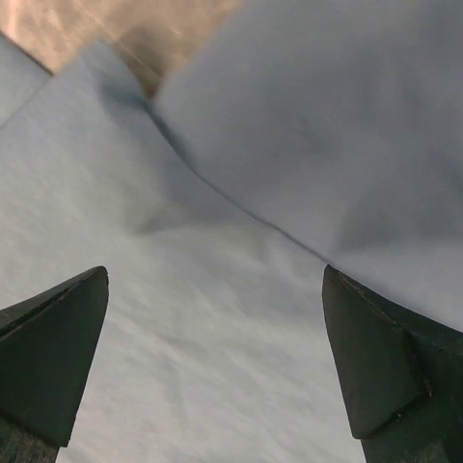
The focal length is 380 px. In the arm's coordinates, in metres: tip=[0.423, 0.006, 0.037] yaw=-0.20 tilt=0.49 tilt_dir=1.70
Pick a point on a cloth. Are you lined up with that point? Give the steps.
Cloth: at (229, 222)
Going straight down, the gripper lands at: (223, 250)
Gap right in the image: about 0.002 m
Gap up in the image: about 0.014 m
Image right, in the arm's axes = (cos(yaw), sin(yaw)) = (cos(-0.20), sin(-0.20)) = (0.980, -0.199)
Image up, in the arm's axes = (-sin(yaw), cos(yaw)) = (0.199, 0.980)
Move = gap right * image right + gap up * image up = 0.002 * (0.980, -0.199) + 0.014 * (0.199, 0.980) = (0.005, 0.013) m
Target = tip + move = (0.423, 0.006) + (0.005, 0.013) = (0.428, 0.019) m
Distance to move = sqrt(0.005^2 + 0.013^2) = 0.014 m
Lined up (within 0.02 m)? 0.014 < 0.02, so yes
